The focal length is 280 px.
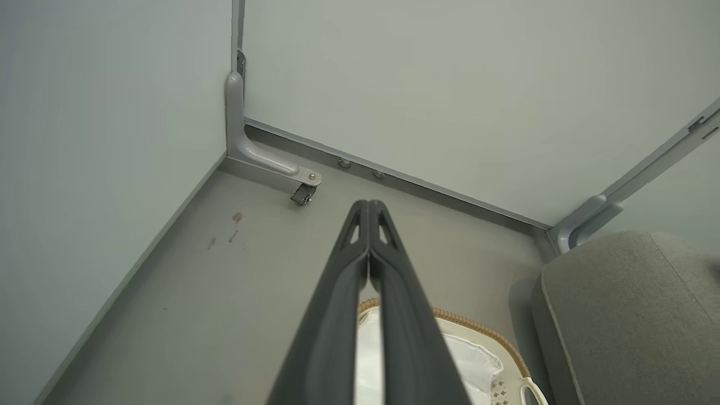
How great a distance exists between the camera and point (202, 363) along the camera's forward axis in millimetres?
393

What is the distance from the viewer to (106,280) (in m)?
0.321

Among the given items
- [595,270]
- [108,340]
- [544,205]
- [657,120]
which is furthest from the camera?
[544,205]

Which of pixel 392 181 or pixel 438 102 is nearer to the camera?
pixel 438 102

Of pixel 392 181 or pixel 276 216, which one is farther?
pixel 392 181

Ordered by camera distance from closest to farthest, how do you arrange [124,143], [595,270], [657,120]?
1. [124,143]
2. [595,270]
3. [657,120]

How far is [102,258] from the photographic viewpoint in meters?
0.301

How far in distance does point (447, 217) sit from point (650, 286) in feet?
1.458

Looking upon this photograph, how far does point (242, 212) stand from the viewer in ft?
1.900

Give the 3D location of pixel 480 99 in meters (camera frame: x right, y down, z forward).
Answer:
(0.252, -0.197, 0.570)

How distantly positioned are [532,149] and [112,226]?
0.780m

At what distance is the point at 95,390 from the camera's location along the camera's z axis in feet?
1.080

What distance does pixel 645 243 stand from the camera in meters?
0.446

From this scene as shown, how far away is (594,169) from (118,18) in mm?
902

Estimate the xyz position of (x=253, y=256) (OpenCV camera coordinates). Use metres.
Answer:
(-0.205, 0.122, 0.526)

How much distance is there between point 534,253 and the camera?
32.03 inches

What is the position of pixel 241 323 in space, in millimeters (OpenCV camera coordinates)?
(-197, 215, 446)

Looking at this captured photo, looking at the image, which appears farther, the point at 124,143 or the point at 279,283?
the point at 279,283

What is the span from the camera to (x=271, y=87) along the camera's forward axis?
598mm

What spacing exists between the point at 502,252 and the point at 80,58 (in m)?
0.886

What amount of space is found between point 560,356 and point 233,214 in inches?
27.15

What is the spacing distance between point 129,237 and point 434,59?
1.874 feet

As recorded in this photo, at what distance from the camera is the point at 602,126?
581mm
